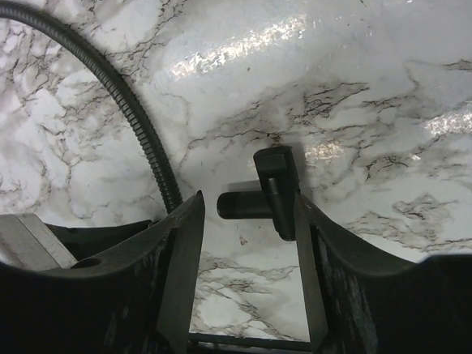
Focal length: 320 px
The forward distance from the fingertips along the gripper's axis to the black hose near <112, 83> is 4.6 inches.
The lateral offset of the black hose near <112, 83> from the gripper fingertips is 4.1 inches to the left.
